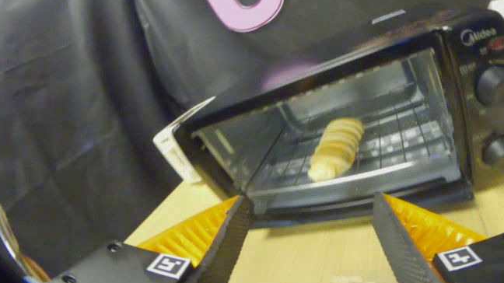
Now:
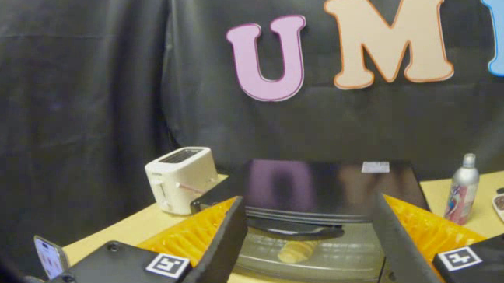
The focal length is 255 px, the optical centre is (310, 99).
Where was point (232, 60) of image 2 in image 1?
[208, 5]
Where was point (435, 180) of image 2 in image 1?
hidden
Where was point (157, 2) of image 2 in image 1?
out of view
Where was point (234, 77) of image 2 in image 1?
[217, 21]
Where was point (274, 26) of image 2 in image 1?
out of view
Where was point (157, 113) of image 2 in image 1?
[161, 90]
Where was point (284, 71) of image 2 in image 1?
out of view
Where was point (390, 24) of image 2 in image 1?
out of view
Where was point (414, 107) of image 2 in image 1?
out of view
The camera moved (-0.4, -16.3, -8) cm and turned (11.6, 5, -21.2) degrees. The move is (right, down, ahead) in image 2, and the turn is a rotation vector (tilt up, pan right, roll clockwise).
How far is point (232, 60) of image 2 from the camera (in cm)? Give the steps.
In image 1: (208, 5)
Lens distortion: too large to triangulate
Depth by eye ≈ 87.9 cm
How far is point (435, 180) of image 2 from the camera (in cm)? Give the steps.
In image 1: hidden, so can't triangulate
Depth by eye ≈ 71.3 cm
